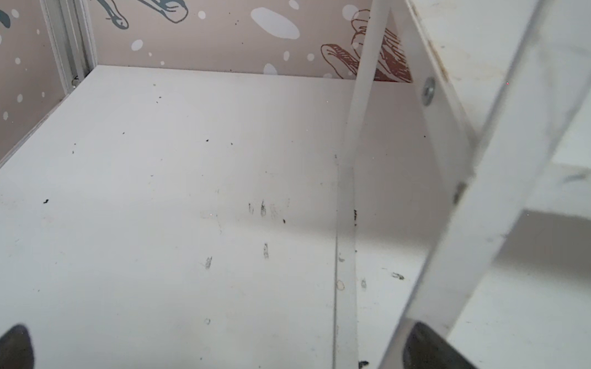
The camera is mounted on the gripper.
How much deeper does point (552,304) sit in the image than point (35,266), in centimeters? 4.3 cm
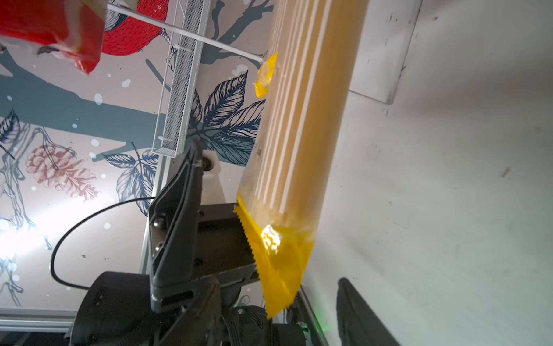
How much deeper does point (162,7) sit in the image than point (395,166), in centimeters? 24.6 cm
